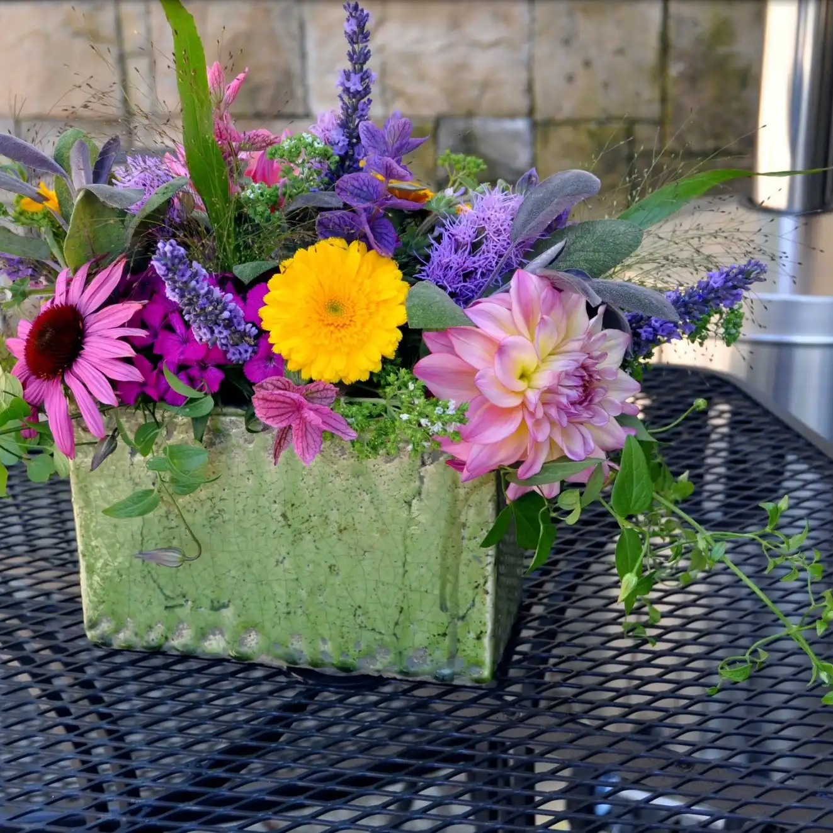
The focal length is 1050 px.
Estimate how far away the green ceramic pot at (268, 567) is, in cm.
72.1
